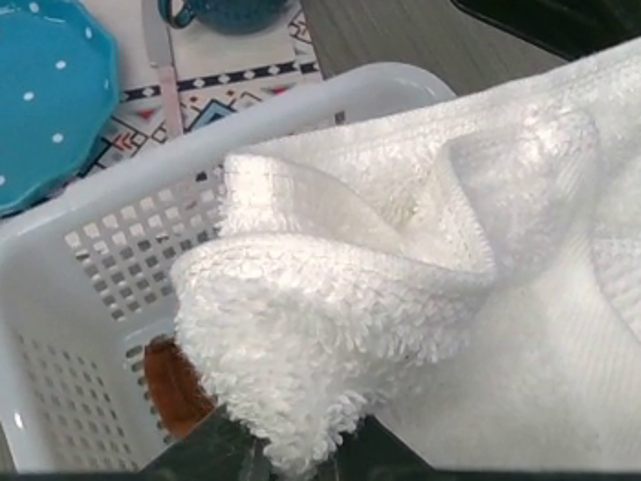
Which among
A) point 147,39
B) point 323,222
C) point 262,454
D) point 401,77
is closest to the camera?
point 262,454

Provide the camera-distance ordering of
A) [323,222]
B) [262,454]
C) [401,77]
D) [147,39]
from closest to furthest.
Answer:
[262,454], [323,222], [401,77], [147,39]

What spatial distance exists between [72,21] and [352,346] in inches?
19.94

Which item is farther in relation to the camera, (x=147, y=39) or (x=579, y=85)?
(x=147, y=39)

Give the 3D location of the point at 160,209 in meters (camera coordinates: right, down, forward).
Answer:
(-0.086, -0.017, 0.386)

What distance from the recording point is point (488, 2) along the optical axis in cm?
21.9

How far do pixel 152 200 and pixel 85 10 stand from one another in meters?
0.225

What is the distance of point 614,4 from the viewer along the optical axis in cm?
18.9

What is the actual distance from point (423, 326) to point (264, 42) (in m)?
0.448

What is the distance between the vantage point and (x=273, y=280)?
0.099 meters

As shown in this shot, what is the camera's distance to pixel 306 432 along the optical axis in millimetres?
90

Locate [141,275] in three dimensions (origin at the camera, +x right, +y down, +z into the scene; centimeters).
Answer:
(-10.3, 2.0, 41.2)

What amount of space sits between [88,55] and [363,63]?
0.661ft

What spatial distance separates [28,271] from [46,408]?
0.073 m

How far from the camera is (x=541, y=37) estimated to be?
21.8cm

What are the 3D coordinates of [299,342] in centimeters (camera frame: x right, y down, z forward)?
(-0.3, 1.4, 9.7)

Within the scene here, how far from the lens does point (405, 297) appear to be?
4.21 inches

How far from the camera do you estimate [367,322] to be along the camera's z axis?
102 millimetres

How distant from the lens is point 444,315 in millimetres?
114

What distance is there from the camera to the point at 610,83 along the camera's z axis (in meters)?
0.176

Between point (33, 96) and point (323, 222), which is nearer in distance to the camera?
point (323, 222)

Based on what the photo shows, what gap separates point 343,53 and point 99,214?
0.235 meters

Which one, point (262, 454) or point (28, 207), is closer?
point (262, 454)
